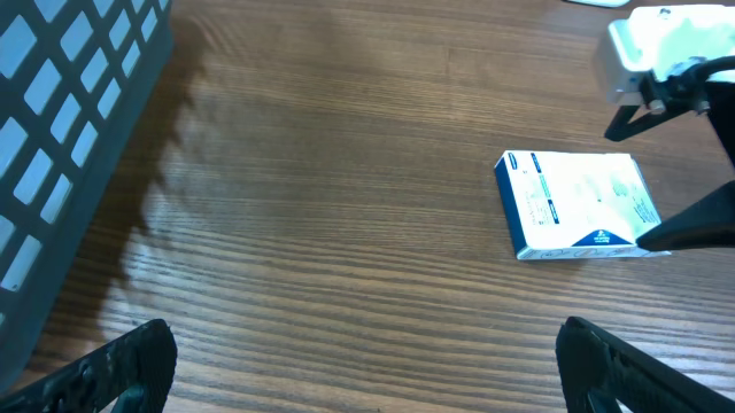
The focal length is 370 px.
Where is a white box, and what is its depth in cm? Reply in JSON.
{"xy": [578, 204], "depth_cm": 26.5}
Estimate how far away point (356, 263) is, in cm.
25.3
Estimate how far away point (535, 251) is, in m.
0.251
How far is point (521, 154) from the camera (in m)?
0.283
